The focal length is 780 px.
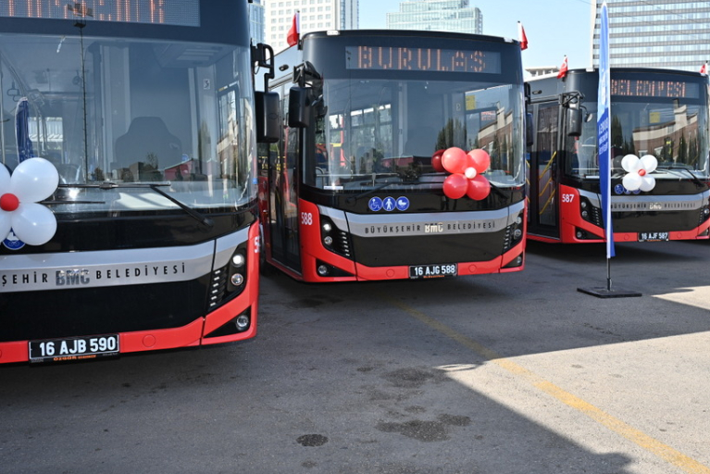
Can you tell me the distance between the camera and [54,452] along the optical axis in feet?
14.7

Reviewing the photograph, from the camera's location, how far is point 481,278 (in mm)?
10852

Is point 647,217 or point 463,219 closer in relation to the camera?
point 463,219

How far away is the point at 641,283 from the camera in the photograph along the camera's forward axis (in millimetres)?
10274

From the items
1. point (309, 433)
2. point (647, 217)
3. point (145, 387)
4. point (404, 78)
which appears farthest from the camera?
point (647, 217)

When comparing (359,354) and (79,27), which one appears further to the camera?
(359,354)

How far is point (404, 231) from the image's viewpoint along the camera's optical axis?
8340mm

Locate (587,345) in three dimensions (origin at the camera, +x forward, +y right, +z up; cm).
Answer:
(688, 203, -95)

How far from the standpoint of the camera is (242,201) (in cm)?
550

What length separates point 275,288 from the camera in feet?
33.4

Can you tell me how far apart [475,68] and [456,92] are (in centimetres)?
38

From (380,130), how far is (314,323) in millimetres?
2143

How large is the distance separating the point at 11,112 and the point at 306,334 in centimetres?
356

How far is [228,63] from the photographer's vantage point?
5.43 meters

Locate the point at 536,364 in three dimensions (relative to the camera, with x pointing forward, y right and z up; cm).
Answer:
(626, 144, -101)

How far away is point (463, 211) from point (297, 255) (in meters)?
1.97

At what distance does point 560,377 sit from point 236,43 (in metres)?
3.42

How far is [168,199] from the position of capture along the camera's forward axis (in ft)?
16.9

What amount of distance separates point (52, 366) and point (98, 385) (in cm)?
70

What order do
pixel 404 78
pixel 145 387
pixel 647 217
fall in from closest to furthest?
1. pixel 145 387
2. pixel 404 78
3. pixel 647 217

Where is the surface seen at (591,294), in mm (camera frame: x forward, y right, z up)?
(9352, 2814, -685)

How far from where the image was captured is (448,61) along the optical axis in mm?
8528

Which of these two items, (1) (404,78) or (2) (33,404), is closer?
(2) (33,404)
